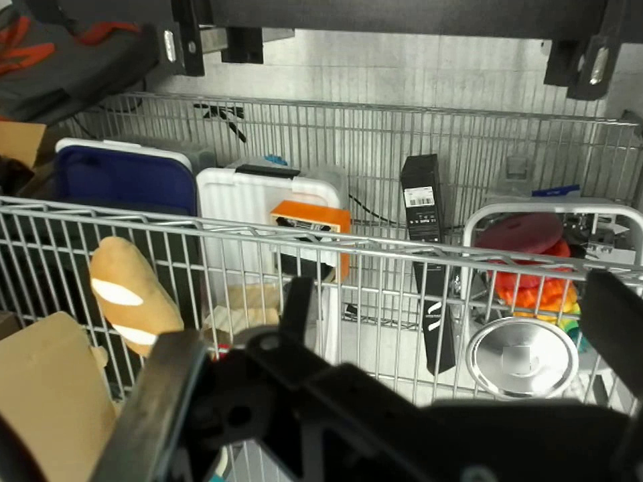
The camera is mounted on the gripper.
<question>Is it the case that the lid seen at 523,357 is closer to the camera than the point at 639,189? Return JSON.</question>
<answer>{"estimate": true}</answer>
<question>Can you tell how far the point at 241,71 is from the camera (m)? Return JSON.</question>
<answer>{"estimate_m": 1.131}</answer>
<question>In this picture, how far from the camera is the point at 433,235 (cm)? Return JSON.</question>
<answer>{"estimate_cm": 91.6}</answer>
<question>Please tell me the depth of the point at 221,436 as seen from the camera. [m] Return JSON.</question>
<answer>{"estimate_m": 0.117}</answer>
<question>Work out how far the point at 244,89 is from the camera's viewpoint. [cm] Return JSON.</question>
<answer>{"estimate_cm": 114.5}</answer>
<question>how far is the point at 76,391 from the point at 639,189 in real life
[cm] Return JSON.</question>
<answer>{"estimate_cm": 100.9}</answer>
